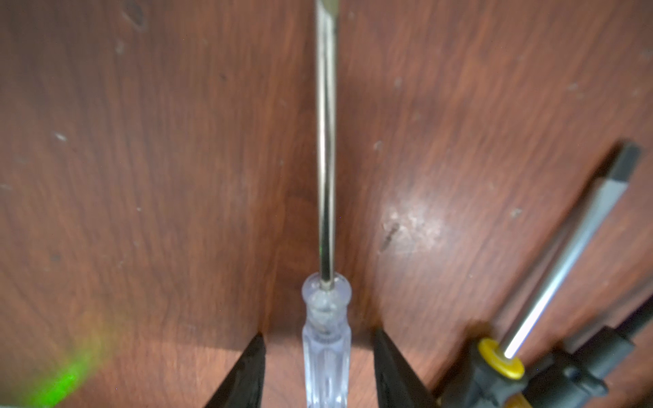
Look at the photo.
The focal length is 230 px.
claw tip to the screwdriver @ (x=490, y=378) distance: 7 centimetres
